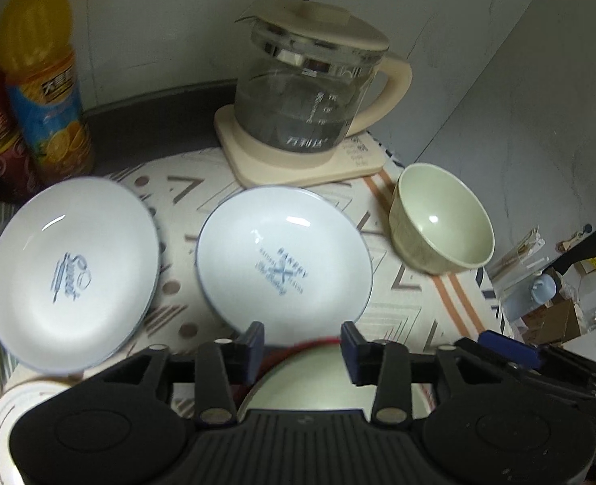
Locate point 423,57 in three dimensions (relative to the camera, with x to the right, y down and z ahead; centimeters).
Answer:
(28.1, -42.8, 54.8)

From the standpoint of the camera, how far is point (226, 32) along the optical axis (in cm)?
32.7

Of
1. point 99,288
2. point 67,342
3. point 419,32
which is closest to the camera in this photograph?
point 67,342

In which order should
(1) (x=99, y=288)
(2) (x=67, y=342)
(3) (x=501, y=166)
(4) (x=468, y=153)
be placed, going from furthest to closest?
(4) (x=468, y=153) → (3) (x=501, y=166) → (1) (x=99, y=288) → (2) (x=67, y=342)

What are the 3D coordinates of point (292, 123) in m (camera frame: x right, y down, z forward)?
(-0.007, -0.124, 0.296)

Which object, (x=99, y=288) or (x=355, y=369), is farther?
(x=99, y=288)

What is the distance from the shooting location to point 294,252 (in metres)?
0.33

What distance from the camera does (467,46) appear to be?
1.846ft

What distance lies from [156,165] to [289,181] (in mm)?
166

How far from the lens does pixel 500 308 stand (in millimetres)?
365

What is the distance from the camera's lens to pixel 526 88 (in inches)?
23.38

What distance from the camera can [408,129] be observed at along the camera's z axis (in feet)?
2.67

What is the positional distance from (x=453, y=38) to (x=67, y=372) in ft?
2.89

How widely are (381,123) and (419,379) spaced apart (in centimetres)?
74.5

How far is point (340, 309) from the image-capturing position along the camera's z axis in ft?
0.97

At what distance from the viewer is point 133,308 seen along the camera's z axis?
0.23m

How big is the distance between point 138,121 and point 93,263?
0.20 m

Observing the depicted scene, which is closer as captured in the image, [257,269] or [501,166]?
[257,269]

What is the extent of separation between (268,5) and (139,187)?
24.9cm

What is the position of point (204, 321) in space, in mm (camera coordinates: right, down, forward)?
(-87, 71, 261)

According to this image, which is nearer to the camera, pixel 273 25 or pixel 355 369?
pixel 355 369

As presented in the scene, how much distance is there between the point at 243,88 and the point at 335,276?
23.4cm

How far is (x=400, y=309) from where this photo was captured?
1.055 ft
